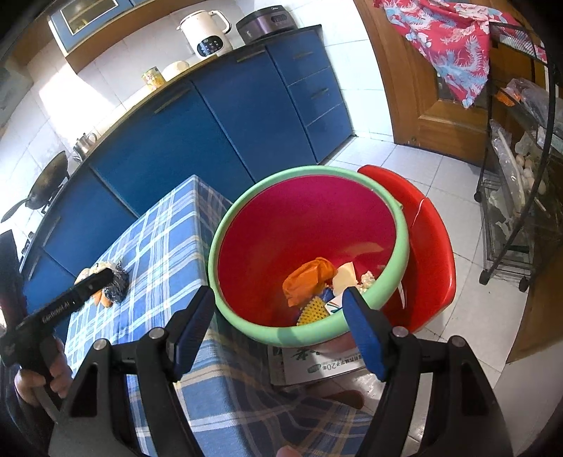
In camera coordinates, the surface at (263, 154) has a depth of 92.3 centimeters.
When the glossy red plastic bin seen at (267, 246) and the surface at (312, 143) are compared by camera distance, the farther is the surface at (312, 143).
Checking the surface at (263, 284) against the surface at (114, 236), the farther from the camera turns out to be the surface at (114, 236).
The distance from the camera to the surface at (258, 125) is 84.5 centimeters.
The distance between the lens and the surface at (251, 82) is 73.6 centimeters.
Relative to the camera, the surface at (437, 306) sits at a depth of 19.0 centimeters.
The actual distance between the surface at (114, 236) and the glossy red plastic bin seen at (267, 246) is close to 65.3 centimeters.
In the real scene, the surface at (251, 82) and the surface at (437, 306) are separated by 94.5 centimeters, point to point.
